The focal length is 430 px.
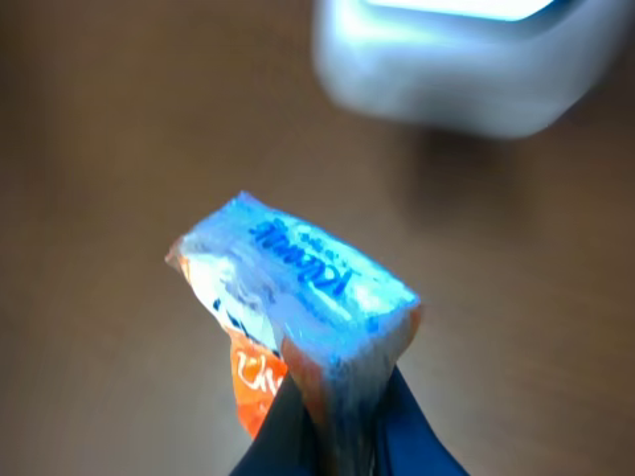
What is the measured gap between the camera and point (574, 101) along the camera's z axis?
173 mm

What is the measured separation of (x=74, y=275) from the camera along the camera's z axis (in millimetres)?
272

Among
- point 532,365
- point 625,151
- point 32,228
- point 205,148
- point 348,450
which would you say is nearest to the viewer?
point 348,450

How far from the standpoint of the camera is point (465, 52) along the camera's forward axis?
0.174 meters

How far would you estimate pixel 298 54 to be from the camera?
0.678 feet

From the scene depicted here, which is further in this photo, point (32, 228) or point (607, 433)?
point (32, 228)

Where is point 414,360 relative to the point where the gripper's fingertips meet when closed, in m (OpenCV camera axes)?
(0.045, 0.027, 0.118)

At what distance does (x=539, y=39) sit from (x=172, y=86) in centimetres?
17.7

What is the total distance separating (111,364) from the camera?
0.274m

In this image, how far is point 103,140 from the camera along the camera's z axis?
0.249m

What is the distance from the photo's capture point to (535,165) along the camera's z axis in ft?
0.597

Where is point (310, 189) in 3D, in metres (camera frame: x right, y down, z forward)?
(-0.004, -0.024, 0.215)

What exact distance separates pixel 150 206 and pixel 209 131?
0.188 ft

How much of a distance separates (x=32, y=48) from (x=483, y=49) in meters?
0.252

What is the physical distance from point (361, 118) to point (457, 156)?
48mm

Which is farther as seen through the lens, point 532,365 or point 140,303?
point 140,303

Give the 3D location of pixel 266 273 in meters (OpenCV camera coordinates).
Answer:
(-0.010, 0.007, 0.083)

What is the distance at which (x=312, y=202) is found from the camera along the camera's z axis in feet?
0.709

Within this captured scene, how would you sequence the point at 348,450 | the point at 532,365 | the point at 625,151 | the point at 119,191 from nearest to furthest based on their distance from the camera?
the point at 348,450
the point at 625,151
the point at 532,365
the point at 119,191

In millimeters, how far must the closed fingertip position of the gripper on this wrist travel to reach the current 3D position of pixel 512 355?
137

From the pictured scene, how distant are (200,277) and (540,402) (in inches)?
7.08

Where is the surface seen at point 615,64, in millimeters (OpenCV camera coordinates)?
(120, -70, 167)

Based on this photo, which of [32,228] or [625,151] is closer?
[625,151]

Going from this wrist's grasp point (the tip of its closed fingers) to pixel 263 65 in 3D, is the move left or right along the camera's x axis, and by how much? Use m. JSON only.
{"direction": "left", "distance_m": 0.030}

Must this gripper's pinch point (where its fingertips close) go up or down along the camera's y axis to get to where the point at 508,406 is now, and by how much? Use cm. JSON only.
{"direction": "down", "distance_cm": 4.6}

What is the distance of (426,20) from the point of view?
0.176 metres

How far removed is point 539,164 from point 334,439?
0.160 metres
